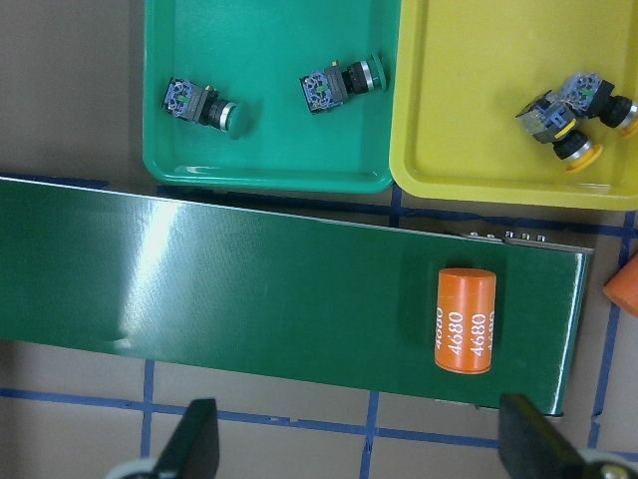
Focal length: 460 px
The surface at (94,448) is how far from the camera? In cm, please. Looks like 51.9 cm.
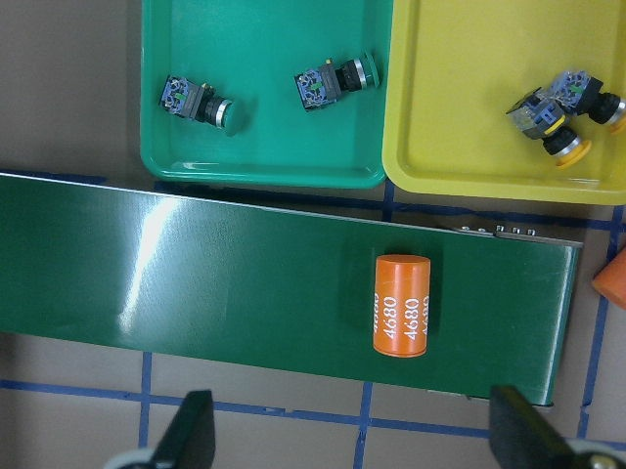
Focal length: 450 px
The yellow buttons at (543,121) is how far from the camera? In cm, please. Looks like 42.7 cm.
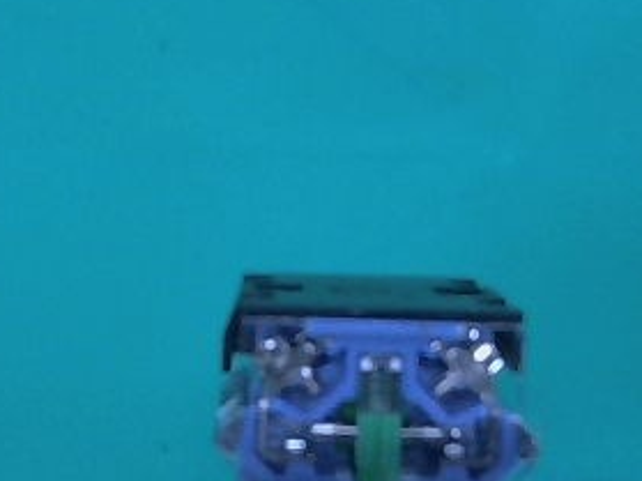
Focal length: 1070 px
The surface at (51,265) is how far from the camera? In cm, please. Looks like 22.2 cm.
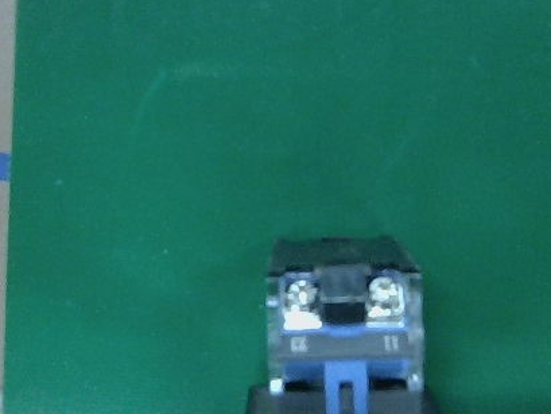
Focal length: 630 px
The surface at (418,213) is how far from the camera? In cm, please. Looks like 14.2 cm.
